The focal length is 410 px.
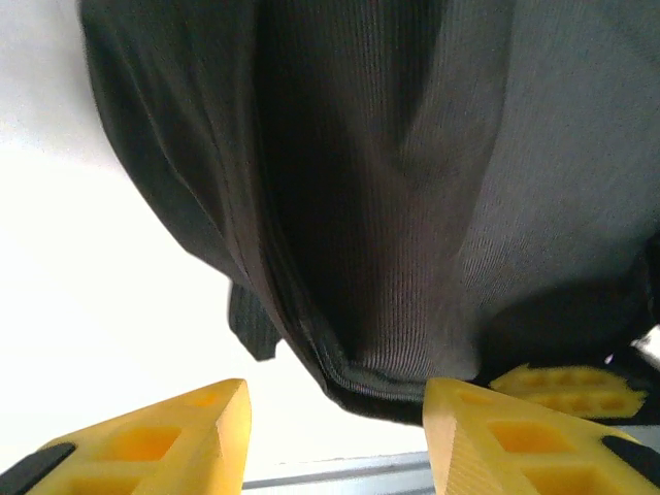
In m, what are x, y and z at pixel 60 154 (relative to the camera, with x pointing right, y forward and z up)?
(-0.100, 0.148, 0.034)

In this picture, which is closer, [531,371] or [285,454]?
[531,371]

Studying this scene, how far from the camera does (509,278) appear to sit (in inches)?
6.42

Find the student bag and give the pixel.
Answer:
(413, 206)

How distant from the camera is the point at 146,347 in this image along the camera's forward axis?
0.19 metres

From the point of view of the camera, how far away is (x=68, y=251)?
6.29 inches

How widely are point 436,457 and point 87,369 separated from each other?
0.529 feet

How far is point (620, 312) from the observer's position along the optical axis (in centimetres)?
18.1

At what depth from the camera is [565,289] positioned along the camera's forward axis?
0.570 feet

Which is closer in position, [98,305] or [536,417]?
[536,417]

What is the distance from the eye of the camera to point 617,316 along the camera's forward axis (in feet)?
0.59

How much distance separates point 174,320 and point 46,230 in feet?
0.22

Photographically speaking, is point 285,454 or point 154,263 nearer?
point 154,263

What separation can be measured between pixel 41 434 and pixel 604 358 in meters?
0.26

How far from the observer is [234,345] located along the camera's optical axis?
21.3 cm

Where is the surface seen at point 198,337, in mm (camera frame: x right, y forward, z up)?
(-66, 201, -45)

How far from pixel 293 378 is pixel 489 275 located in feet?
0.45

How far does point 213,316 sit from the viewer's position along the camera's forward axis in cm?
20.2
